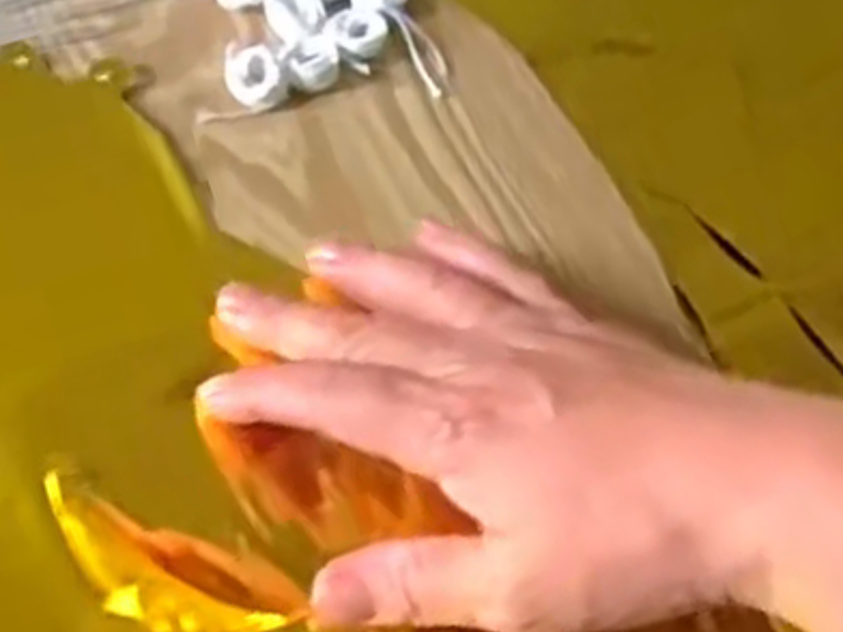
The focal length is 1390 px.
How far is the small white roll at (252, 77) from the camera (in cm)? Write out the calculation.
Opposite edges: (258, 43), (258, 110)
Real size ≈ 2.3 cm
Apparent size = 110 − 43 = 67 px
Depth = focal length × real size ÷ apparent size = 1390 × 2.3 ÷ 67 = 47.7 cm
